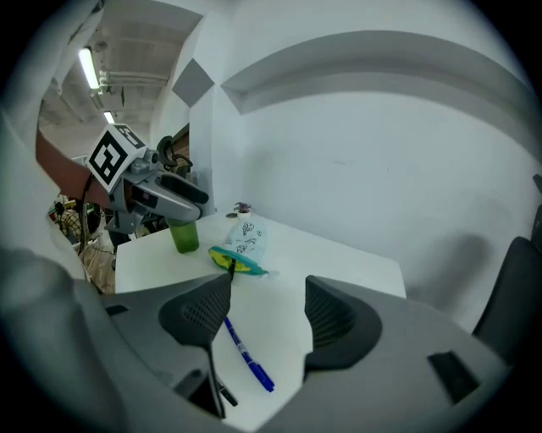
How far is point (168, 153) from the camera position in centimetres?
57.4

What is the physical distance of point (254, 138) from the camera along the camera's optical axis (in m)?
0.662

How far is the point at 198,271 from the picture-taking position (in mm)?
287

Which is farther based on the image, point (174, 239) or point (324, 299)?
point (174, 239)

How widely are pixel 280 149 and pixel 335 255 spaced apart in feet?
1.714

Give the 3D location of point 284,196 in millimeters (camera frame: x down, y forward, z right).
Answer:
(-87, 641, 66)

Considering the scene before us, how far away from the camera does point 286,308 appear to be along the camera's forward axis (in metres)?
0.220

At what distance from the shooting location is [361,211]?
437 mm

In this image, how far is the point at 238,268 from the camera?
11.90 inches

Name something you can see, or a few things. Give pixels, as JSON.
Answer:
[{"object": "blue pen", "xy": [251, 359]}]

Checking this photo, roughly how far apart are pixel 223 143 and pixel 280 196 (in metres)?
0.448

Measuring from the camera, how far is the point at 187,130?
1121 millimetres

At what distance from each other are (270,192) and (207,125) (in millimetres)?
539

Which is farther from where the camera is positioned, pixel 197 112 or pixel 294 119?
pixel 197 112

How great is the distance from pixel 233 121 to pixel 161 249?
2.461 feet

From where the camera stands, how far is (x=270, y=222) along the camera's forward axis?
23.49 inches

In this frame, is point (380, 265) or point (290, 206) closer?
point (380, 265)

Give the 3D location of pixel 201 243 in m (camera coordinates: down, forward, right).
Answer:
(0.103, 0.398, -0.238)
